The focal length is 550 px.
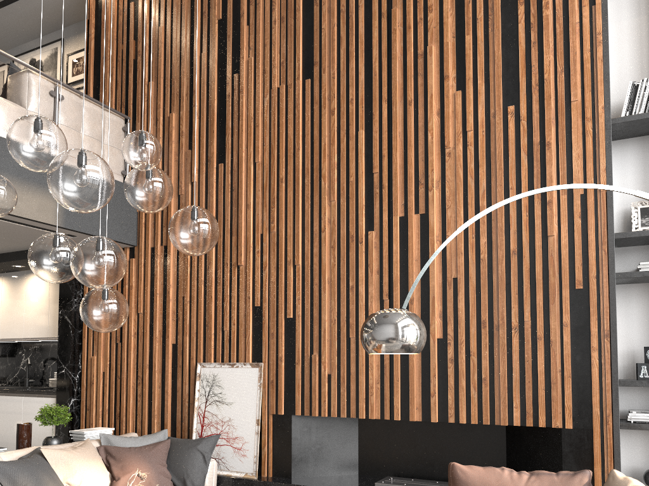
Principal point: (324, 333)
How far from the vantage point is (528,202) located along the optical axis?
398cm

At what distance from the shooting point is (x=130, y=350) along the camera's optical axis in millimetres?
5610

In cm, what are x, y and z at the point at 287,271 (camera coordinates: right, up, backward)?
(-32, 54, -483)

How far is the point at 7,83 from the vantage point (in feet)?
14.9

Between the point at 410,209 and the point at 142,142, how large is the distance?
2.49 meters

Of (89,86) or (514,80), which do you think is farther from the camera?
(89,86)

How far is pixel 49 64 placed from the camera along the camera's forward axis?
716 cm

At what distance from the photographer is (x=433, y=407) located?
4.18m

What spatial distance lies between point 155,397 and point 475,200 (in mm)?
3461

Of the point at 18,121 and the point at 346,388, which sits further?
the point at 346,388

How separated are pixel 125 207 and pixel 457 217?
130 inches

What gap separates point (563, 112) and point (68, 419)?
4577 mm

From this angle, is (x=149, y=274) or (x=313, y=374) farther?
(x=149, y=274)

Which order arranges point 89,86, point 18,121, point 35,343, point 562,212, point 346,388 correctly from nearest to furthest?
point 18,121 < point 562,212 < point 346,388 < point 89,86 < point 35,343

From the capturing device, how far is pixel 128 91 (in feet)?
19.1

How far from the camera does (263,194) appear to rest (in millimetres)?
4989

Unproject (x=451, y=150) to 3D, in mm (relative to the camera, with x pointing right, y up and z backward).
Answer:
(971, 1400, -4240)

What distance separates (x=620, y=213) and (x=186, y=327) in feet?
12.5

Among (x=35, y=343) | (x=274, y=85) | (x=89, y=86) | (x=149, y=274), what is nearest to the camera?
(x=274, y=85)

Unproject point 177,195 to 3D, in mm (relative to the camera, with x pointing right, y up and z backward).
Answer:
(-1446, 1356, -5468)

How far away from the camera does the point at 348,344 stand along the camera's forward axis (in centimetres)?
456

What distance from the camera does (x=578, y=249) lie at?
381 cm

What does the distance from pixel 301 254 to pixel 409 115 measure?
4.66 feet
